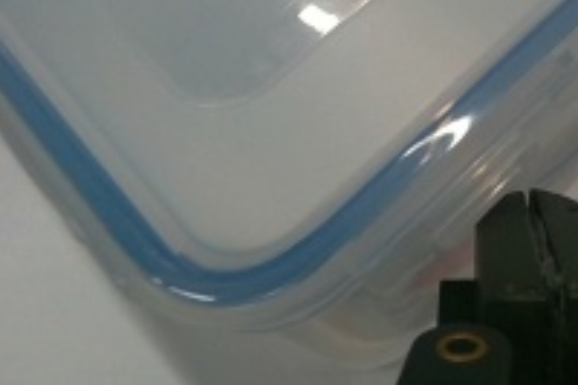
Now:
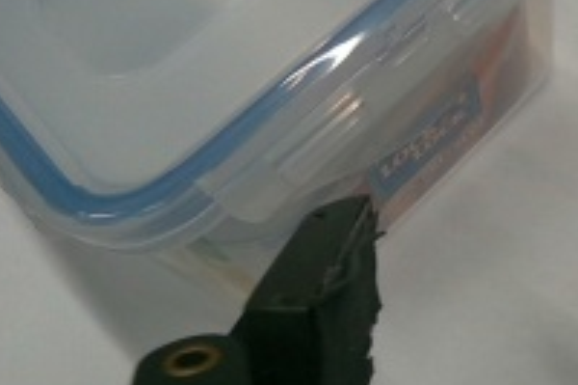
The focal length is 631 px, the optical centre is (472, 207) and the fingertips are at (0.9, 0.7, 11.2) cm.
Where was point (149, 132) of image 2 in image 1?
[260, 182]
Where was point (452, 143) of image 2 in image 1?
[574, 165]
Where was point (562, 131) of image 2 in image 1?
out of view
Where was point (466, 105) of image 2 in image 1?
out of view
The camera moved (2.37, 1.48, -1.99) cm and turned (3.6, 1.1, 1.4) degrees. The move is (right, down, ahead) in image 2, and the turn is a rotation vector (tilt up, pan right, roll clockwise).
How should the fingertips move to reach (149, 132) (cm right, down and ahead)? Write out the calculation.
In image 1: (260, 182)
Lens distortion: small
With the camera's turn undone = (260, 182) rotated by (-3.6, -1.1, -1.4) degrees = (246, 227)
Shift in x = 246 − 149 = 97 px
Pixels from centre = 246 − 472 = -226 px
Depth = (focal length × move right − pixels from centre × move ahead) / shift = (631 × 2.37 − (-226) × (-1.99)) / 97 = (1495.47 − 449.74) / 97 = 1045.73 / 97 = 10.8 cm
Right of the camera = (x − centre x) × depth / focal length = (149 − 472) × 10.8 / 631 = -5.5 cm
Down from the camera = (y − centre y) × depth / focal length = (132 − 207) × 10.8 / 631 = -1.3 cm
Offset = (right, down, depth) − fingertips = (-5.5, -1.3, 10.8) − (0.9, 0.7, 11.2) = (-6.4, -2.0, -0.4) cm
Between the fingers? no
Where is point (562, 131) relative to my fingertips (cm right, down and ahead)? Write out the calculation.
In image 1: out of view, so can't triangulate
Depth by eye ≈ 17.5 cm
Right of the camera = (x − centre x) × depth / focal length = (562 − 472) × 17.5 / 631 = 2.5 cm
Down from the camera = (y − centre y) × depth / focal length = (131 − 207) × 17.5 / 631 = -2.1 cm
Offset = (right, down, depth) − fingertips = (2.5, -2.1, 17.5) − (0.9, 0.7, 11.2) = (1.6, -2.8, 6.3) cm
Between the fingers? no
